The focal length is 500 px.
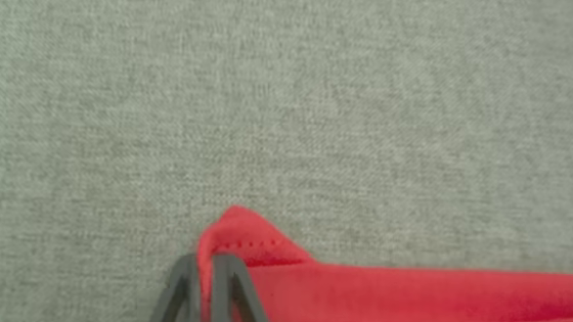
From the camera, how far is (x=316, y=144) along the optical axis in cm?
11.8

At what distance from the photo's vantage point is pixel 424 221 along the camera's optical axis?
0.377 ft

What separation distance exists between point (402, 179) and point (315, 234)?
1.00 inches

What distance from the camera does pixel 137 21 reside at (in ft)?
0.406

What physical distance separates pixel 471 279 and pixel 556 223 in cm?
2.9

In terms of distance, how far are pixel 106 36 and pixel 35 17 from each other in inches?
0.73

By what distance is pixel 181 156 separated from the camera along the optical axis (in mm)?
109

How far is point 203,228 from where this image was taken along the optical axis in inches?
4.02

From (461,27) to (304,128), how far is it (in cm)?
5.8

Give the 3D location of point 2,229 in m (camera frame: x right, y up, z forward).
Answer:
(-0.057, -0.013, 0.092)

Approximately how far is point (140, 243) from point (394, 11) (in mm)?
93

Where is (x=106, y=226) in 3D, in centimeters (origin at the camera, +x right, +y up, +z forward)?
(-3.7, -1.3, 9.8)

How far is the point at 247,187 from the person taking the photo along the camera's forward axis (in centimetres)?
10.9

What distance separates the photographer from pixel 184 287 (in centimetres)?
8.7

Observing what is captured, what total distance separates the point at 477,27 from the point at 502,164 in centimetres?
4.2

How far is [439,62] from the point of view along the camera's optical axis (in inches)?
5.46

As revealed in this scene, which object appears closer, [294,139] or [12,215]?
[12,215]

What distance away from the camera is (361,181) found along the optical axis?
11.6cm

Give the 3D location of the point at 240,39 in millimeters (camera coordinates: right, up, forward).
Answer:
(-12, 30, 128)

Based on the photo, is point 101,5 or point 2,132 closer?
point 2,132
